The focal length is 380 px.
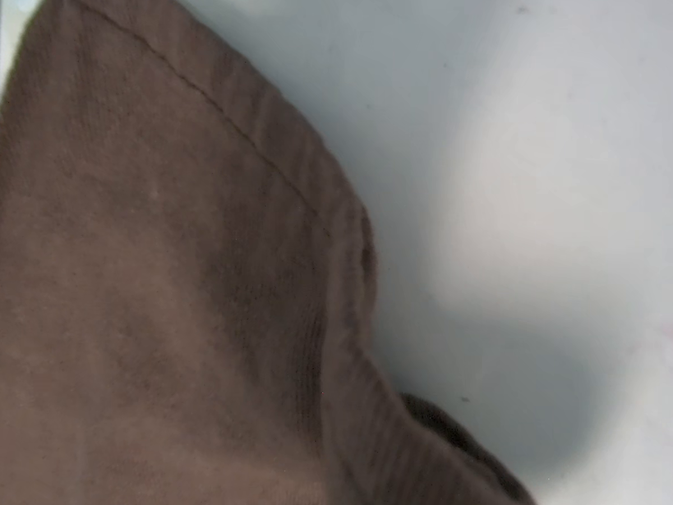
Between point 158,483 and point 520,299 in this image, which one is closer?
point 520,299

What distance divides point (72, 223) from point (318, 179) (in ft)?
0.257

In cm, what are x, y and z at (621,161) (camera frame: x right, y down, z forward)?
(5.3, -1.6, 6.5)

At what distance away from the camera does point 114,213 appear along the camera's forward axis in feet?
0.378

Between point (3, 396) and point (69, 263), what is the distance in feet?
0.206

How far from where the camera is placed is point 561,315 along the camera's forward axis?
0.241ft

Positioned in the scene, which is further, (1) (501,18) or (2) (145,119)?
(2) (145,119)

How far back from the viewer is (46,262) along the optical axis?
12.7 centimetres

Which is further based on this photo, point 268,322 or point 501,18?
point 268,322

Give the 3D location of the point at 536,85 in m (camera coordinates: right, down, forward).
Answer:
(0.039, -0.030, 0.070)

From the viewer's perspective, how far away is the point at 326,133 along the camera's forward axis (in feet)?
0.307

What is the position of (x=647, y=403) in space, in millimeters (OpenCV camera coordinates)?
(63, 28, 68)

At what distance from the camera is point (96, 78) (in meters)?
0.109

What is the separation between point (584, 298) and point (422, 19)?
6.3 cm

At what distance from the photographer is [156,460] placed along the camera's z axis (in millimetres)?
125

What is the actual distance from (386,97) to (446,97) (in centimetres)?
1.4

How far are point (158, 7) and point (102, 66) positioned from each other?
2.1cm

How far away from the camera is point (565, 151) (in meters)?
0.069

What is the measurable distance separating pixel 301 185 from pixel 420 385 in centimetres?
5.4

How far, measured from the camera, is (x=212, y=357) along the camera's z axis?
4.23 inches

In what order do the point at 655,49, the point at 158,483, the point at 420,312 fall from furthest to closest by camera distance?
the point at 158,483
the point at 420,312
the point at 655,49

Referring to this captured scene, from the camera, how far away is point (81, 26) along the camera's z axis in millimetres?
107

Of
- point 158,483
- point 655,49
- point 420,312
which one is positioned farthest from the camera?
point 158,483
